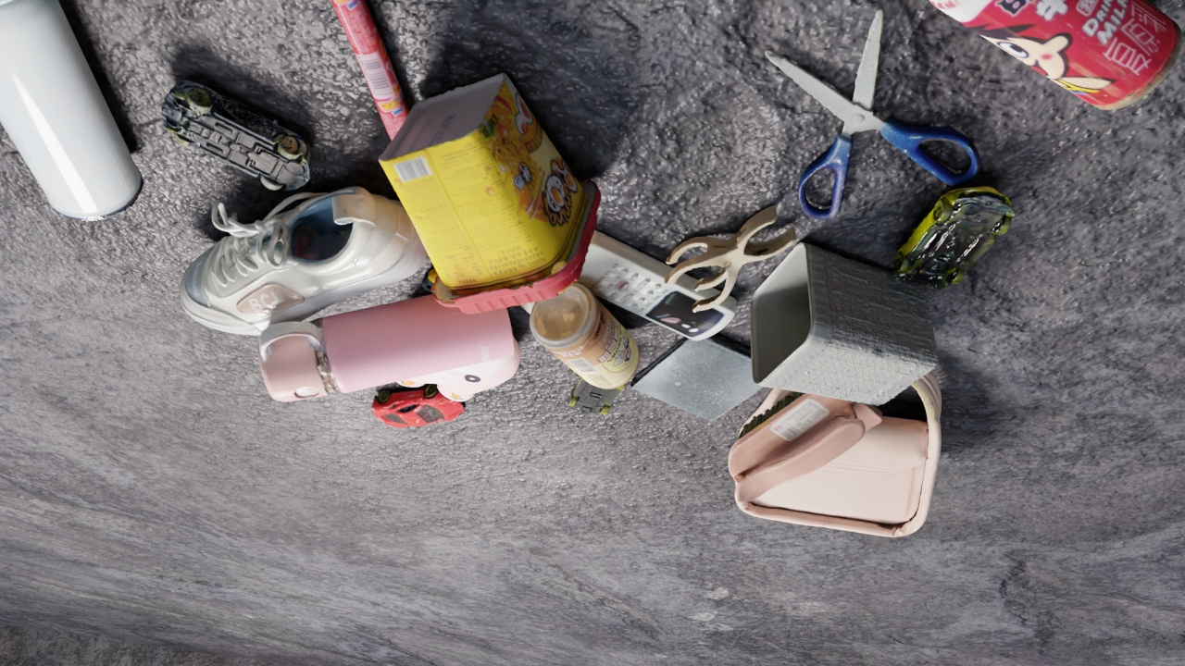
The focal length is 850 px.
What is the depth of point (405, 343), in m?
0.656
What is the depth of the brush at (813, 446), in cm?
74.1
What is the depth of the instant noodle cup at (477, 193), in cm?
56.9
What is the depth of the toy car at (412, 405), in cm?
92.6
